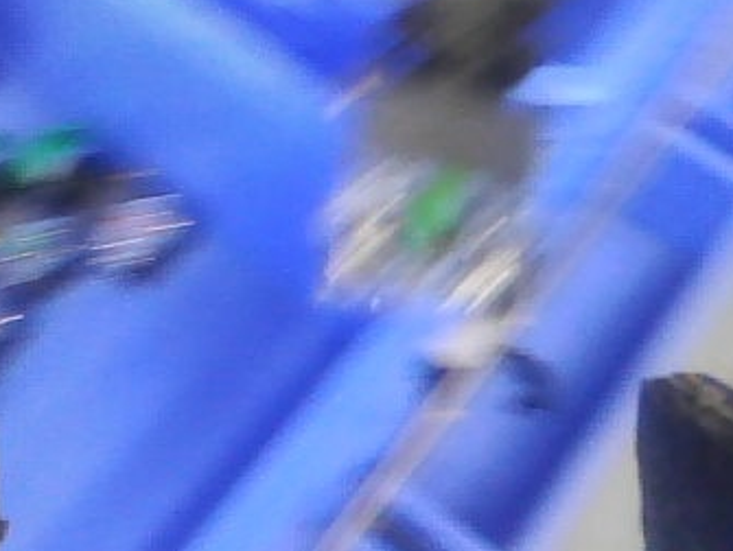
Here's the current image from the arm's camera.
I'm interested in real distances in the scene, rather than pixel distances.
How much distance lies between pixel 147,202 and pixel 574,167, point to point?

19.2 centimeters

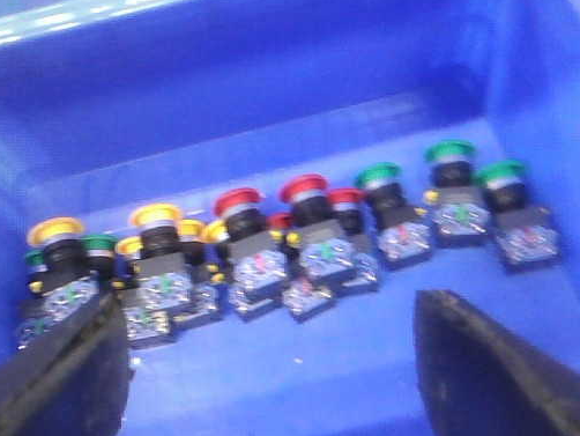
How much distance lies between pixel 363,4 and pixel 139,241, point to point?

23.7 centimeters

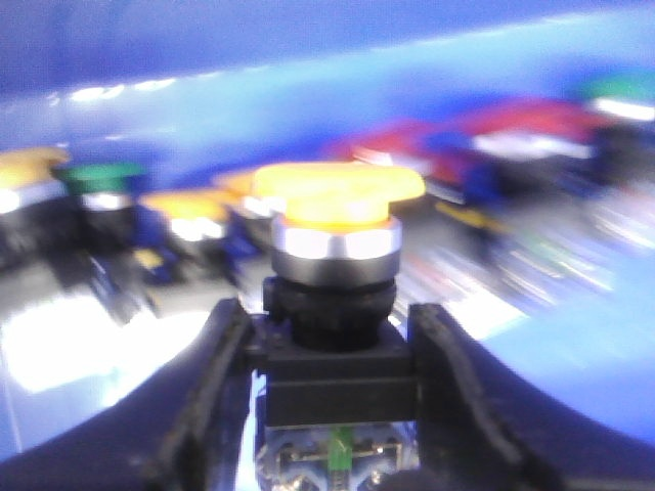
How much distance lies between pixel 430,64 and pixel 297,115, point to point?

7.2 centimeters

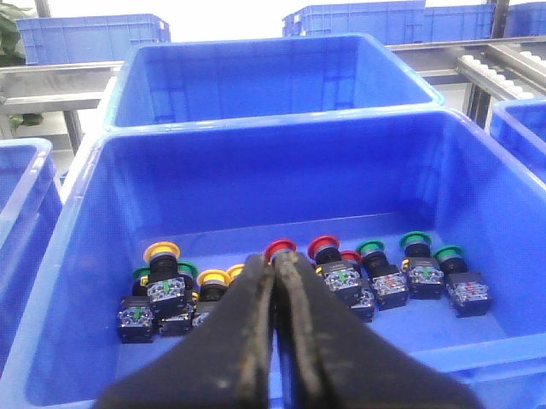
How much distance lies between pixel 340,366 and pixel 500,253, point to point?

42.9 centimeters

